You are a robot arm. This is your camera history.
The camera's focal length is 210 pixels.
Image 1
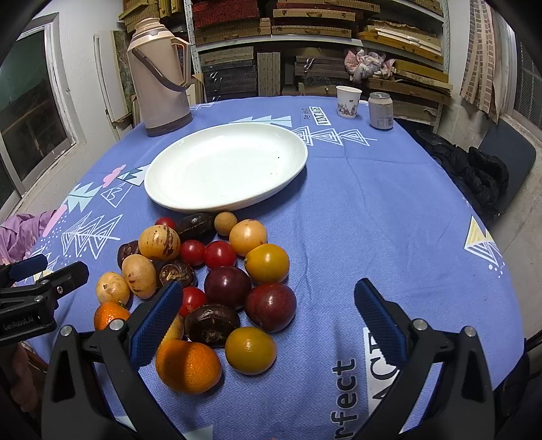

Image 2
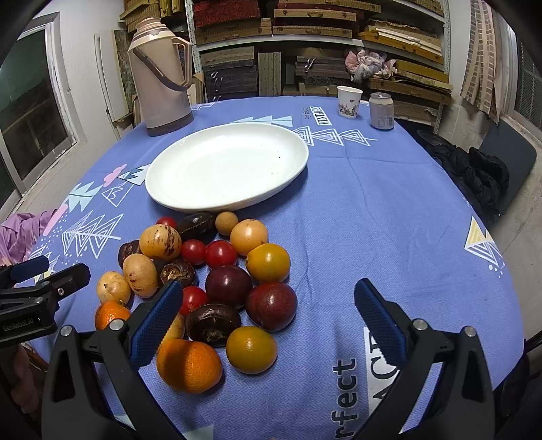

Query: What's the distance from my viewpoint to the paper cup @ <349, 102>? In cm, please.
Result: 45.6
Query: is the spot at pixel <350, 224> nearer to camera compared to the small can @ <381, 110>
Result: Yes.
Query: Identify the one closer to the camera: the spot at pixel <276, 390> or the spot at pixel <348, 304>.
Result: spot at pixel <276, 390>
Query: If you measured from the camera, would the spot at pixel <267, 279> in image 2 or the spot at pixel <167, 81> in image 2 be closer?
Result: spot at pixel <267, 279> in image 2
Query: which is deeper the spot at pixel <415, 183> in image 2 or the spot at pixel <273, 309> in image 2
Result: spot at pixel <415, 183> in image 2
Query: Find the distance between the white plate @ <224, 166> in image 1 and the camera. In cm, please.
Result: 32.6
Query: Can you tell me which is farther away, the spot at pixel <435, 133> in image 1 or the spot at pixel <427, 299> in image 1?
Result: spot at pixel <435, 133> in image 1
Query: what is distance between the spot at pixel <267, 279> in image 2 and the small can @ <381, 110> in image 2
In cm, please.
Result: 47.9
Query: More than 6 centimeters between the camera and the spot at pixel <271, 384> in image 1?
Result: Yes.
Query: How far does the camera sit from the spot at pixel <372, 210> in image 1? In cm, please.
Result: 24.3
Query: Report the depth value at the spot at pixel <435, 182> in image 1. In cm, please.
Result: 27.7
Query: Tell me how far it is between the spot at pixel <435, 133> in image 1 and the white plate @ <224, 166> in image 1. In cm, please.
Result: 170.9
